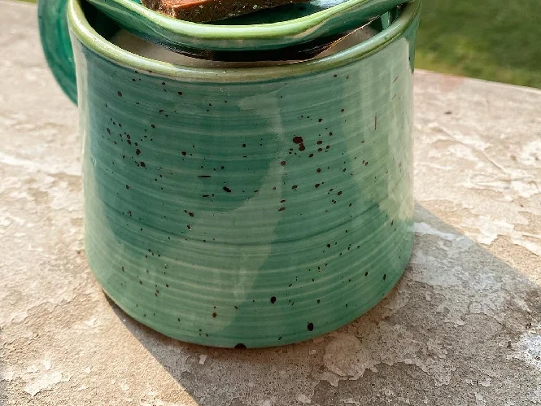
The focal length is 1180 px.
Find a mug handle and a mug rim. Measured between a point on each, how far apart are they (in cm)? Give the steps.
Mug handle: at (58, 33), depth ≈ 37.0 cm
Mug rim: at (233, 73), depth ≈ 28.7 cm
Difference across the image ≈ 5.7 cm
Depth difference = 37.0 - 28.7 = 8.3 cm
Straight-line distance = √(difference across the image² + depth difference²) = √(5.7² + 8.3²) = 10.1 cm
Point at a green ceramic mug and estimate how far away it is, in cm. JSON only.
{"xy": [241, 181], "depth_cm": 29.8}
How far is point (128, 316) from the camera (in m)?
0.340
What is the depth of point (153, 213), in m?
0.311
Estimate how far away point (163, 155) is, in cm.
30.1
